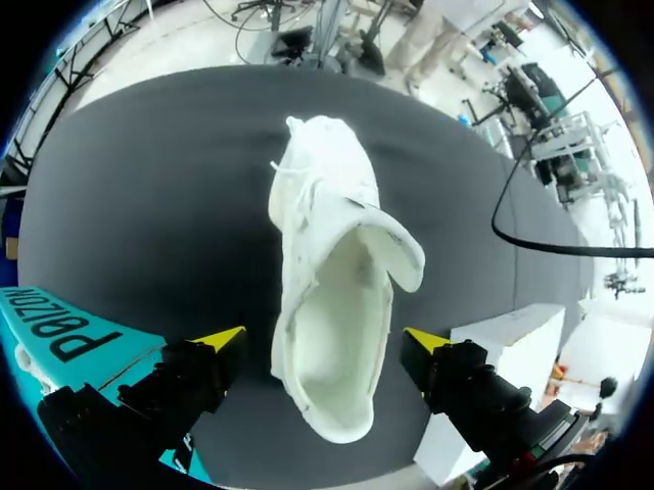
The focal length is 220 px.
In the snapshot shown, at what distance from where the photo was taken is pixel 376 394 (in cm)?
23.2

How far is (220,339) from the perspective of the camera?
81 millimetres

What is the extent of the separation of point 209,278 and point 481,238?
0.397 m

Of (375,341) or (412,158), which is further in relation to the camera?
(412,158)

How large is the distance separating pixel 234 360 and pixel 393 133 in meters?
0.319

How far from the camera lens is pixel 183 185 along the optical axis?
0.641ft

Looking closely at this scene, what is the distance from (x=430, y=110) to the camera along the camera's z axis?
300mm

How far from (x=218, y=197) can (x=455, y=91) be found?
2.535 m

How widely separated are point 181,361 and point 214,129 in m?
0.258

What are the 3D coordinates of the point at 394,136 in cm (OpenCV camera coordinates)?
(9.7, -16.3, 26.8)

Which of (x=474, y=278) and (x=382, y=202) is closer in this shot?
(x=382, y=202)

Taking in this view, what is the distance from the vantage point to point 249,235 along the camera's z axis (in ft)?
0.693

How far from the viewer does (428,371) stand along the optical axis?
0.074m

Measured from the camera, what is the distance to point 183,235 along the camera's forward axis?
19.3cm

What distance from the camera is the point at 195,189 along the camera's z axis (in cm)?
19.9

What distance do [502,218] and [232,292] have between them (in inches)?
18.57

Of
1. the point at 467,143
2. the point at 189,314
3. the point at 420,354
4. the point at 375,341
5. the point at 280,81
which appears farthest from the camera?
the point at 467,143

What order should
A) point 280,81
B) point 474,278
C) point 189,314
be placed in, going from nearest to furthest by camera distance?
1. point 189,314
2. point 280,81
3. point 474,278

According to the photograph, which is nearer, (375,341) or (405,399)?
(375,341)

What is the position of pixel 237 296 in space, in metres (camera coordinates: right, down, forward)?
(-0.092, 0.047, 0.204)

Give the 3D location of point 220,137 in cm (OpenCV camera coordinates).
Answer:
(-12.8, -13.5, 20.9)

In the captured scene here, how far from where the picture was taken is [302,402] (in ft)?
0.389

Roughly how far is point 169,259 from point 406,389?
34.1cm
